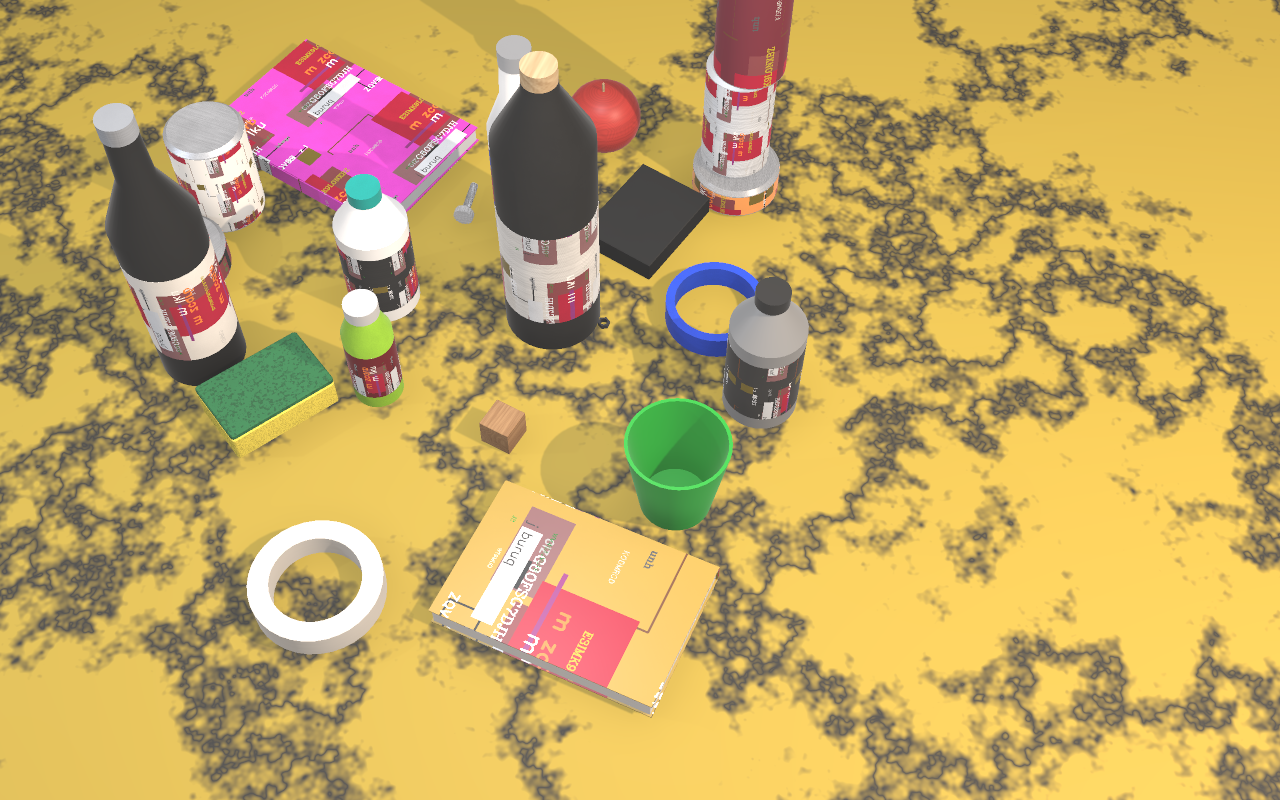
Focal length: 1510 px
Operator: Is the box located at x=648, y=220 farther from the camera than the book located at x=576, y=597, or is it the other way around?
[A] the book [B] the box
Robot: [B]
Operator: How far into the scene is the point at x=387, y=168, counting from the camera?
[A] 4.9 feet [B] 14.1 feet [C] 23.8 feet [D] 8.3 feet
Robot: [A]
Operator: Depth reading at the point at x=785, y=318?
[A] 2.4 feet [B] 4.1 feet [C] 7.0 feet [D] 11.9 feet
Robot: [B]
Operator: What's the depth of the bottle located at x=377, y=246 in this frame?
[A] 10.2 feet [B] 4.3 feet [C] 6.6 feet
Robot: [B]
